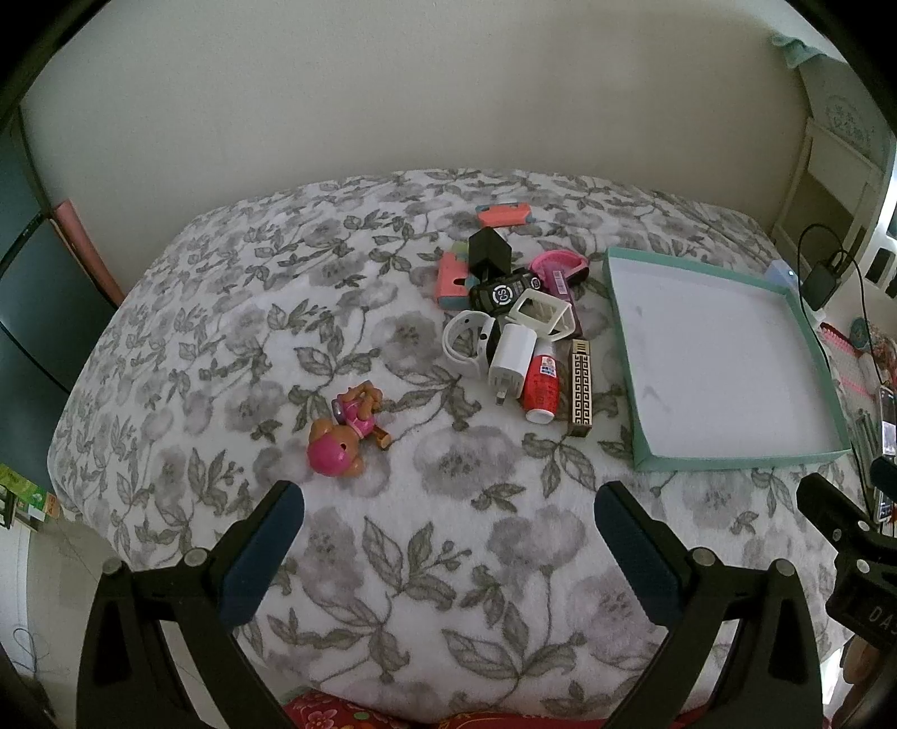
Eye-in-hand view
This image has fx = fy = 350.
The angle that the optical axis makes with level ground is 54°.
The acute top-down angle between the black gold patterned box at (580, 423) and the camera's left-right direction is 79°.
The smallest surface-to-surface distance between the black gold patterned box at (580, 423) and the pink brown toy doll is 13.3 cm.
